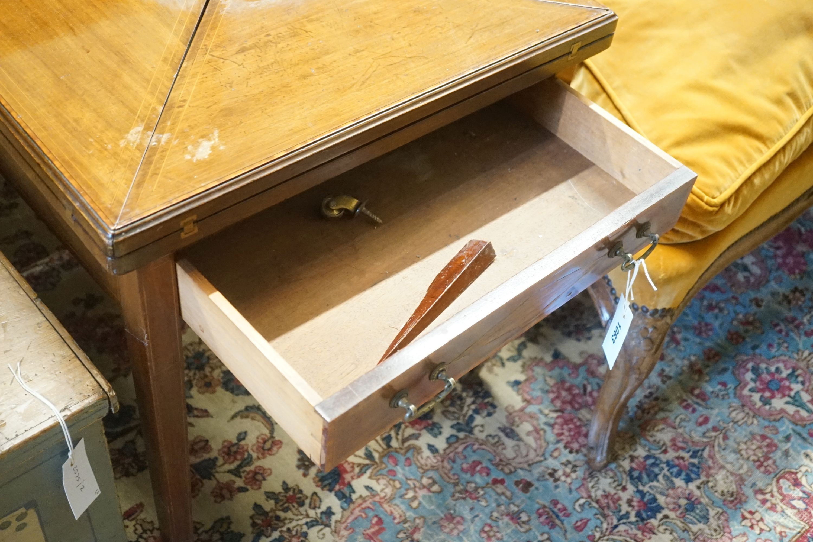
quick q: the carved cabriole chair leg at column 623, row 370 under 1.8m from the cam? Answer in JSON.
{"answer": true}
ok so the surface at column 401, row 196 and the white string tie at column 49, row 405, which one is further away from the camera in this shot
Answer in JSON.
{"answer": "surface at column 401, row 196"}
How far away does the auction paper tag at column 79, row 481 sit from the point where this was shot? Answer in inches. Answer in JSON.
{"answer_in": 43.0}
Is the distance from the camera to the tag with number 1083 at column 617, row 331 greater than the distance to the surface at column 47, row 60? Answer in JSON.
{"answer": true}
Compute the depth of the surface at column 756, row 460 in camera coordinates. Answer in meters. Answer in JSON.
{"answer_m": 1.545}
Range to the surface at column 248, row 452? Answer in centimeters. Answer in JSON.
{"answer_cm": 146.8}
